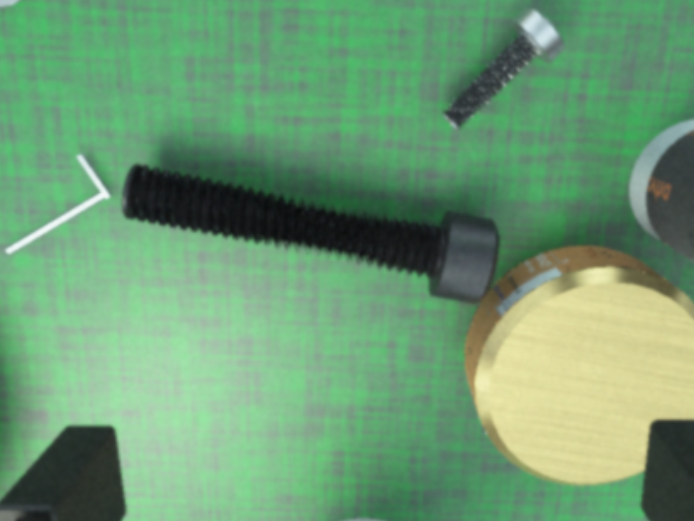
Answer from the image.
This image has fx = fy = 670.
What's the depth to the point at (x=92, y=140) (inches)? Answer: 9.6 in
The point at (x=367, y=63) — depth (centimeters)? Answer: 23.3 cm
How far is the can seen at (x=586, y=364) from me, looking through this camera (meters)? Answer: 0.226 m
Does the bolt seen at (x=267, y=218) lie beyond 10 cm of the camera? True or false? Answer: True
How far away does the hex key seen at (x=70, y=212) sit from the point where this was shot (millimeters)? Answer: 248 mm
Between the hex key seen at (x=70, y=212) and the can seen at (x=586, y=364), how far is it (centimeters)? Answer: 19.0 cm
